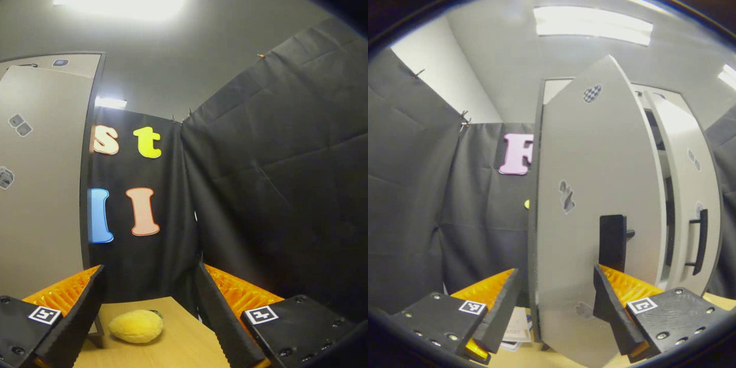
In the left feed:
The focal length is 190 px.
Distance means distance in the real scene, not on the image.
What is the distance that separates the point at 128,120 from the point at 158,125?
0.767ft

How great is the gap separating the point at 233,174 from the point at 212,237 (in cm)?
38.1

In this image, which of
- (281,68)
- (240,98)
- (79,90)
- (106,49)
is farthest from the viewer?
(106,49)

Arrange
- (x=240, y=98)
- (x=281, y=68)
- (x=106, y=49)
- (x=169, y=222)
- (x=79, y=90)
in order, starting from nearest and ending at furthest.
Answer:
(x=79, y=90) < (x=281, y=68) < (x=240, y=98) < (x=169, y=222) < (x=106, y=49)

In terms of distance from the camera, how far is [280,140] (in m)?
0.634

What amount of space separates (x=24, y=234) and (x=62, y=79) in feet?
1.462

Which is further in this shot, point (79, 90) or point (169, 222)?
point (169, 222)

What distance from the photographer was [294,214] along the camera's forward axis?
0.581 m

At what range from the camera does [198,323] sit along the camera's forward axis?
0.572 metres

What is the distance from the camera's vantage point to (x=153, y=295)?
2.969 ft

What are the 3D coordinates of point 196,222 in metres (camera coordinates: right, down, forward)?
(0.081, 0.253, 1.087)

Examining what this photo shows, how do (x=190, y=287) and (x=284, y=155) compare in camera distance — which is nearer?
(x=284, y=155)

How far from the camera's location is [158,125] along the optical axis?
1313mm

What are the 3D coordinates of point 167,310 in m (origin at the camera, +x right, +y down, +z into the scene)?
(-0.051, 0.688, 0.709)

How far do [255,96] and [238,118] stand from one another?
0.516 feet

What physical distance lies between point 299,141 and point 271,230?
389 millimetres

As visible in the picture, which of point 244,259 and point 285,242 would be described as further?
point 244,259

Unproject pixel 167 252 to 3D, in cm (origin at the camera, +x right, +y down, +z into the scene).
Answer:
(-8.4, 44.7, 101.2)

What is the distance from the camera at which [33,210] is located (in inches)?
10.86

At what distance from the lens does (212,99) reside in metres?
1.017

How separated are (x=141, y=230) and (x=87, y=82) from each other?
2.808 feet

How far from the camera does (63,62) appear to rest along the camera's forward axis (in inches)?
14.34

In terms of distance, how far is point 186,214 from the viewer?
110.0 centimetres
